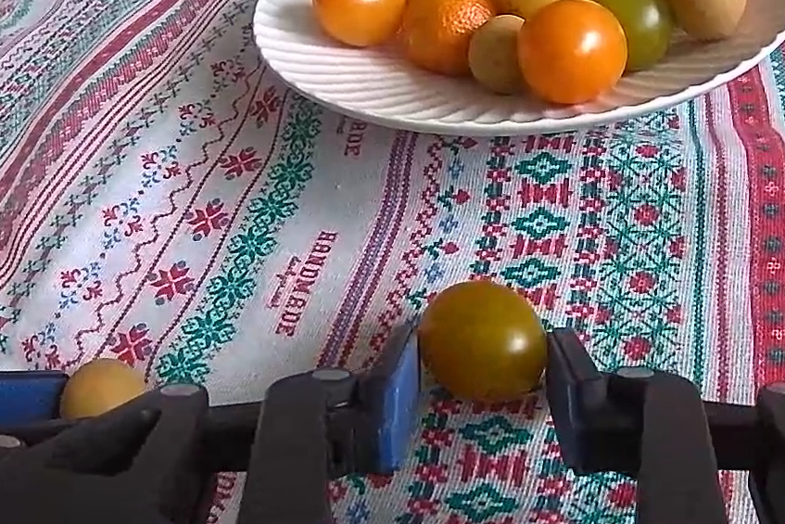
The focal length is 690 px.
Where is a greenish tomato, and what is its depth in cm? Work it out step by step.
Position in the image: (482, 340)
Endpoints: (473, 280), (491, 404)
Size in the image = √((491 - 473)² + (404 - 280)²) = 125 px
True size ≈ 2.7 cm
Distance = focal length × true size / size in the image = 690 × 2.7 / 125 = 14.9 cm
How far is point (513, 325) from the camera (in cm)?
14.0
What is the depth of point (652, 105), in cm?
18.0
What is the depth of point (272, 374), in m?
0.18
